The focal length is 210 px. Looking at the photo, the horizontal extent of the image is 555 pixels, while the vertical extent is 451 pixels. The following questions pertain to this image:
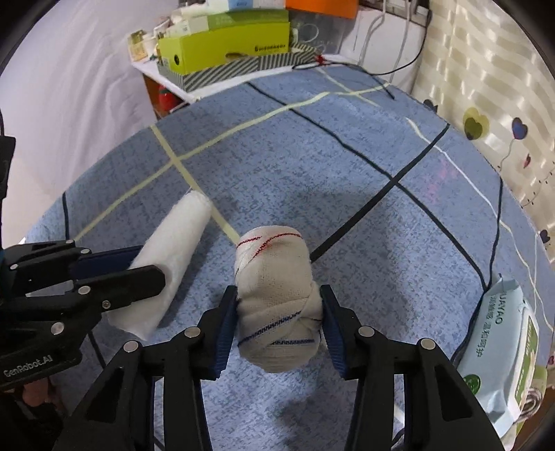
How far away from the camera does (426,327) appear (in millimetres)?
131

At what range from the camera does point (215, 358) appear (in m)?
0.066

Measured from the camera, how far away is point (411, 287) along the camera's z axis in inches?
5.78

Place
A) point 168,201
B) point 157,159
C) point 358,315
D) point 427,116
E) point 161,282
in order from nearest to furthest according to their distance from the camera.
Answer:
point 161,282
point 358,315
point 168,201
point 157,159
point 427,116

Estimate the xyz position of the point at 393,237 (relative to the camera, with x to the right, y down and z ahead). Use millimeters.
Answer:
(102, 1, 167)

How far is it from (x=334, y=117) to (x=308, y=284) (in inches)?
9.16

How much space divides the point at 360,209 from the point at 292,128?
12.4cm

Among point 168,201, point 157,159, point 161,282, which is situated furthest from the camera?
point 157,159

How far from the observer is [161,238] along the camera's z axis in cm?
11.6

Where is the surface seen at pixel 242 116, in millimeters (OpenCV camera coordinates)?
(-43, -150, 234)

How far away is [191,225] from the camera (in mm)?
124

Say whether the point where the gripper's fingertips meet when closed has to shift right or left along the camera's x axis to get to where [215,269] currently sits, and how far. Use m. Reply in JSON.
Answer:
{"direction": "left", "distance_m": 0.046}

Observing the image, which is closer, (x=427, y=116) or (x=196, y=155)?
(x=196, y=155)

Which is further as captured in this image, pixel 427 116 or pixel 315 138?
pixel 427 116

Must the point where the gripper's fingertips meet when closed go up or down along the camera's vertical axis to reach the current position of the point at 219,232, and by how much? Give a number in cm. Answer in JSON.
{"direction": "up", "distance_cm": 3.9}

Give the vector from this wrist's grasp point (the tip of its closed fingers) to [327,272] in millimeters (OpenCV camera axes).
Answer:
(36, -9, 23)

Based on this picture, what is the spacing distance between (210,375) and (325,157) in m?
0.206

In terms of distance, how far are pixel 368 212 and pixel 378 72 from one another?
0.538m

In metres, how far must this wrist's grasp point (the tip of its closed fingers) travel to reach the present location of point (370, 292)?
0.072

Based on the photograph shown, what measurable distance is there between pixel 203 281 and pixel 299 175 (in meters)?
0.125

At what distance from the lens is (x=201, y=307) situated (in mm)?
136

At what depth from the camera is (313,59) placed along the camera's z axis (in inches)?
14.45

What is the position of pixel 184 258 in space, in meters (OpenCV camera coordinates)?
(-0.056, 0.014, 0.120)

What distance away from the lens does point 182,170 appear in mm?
191

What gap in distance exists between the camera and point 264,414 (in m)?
0.105

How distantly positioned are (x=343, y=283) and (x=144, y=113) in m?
1.085
